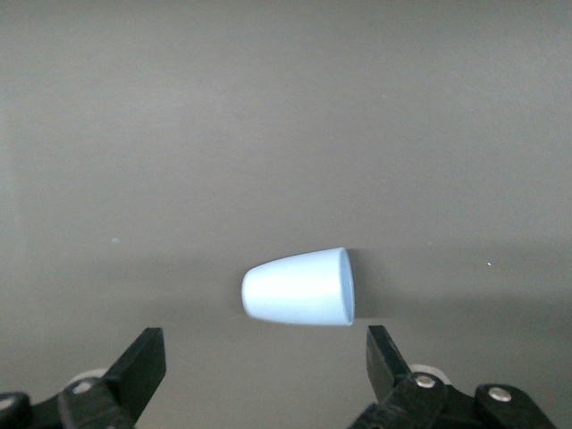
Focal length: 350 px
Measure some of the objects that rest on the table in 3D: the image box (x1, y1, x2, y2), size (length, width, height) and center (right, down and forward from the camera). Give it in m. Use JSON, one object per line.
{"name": "white cup", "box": [242, 248, 355, 325], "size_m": [0.113, 0.067, 0.077], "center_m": [0.012, 0.074, 0.364]}

